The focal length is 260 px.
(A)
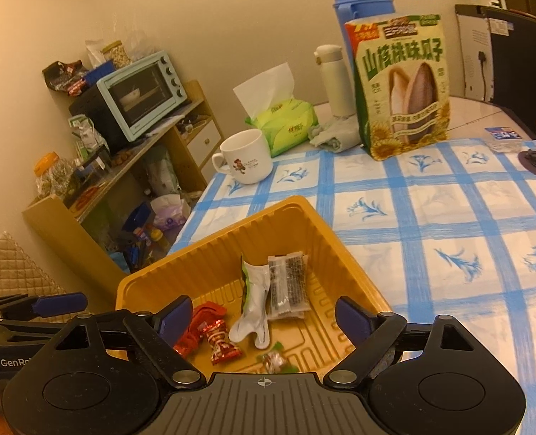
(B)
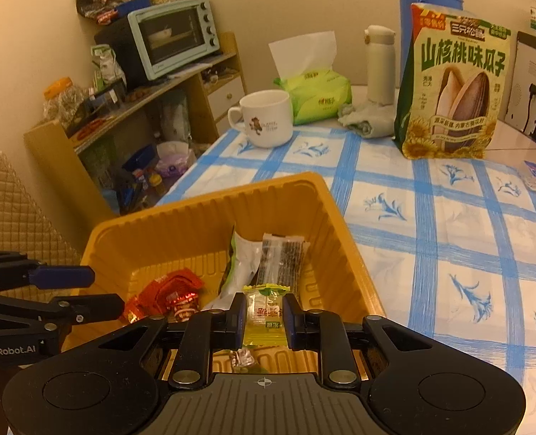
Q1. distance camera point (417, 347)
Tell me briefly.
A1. Roughly 2.6 in from the viewpoint.

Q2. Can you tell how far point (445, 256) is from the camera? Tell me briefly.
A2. It's 9.8 in away.

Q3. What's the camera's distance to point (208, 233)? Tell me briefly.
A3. I'd say 11.4 in.

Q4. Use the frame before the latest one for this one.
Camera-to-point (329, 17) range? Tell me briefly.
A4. 32.7 in from the camera.

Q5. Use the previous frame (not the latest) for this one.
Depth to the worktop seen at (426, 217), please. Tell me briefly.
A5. Roughly 12.4 in.

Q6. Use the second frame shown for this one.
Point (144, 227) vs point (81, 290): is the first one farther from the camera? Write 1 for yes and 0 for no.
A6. 1

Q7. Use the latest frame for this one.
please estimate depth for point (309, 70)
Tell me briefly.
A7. I'd estimate 18.6 in.

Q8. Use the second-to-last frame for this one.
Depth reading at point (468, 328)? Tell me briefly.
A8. 7.6 in or so.

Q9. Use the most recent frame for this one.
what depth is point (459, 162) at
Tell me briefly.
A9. About 14.2 in from the camera.

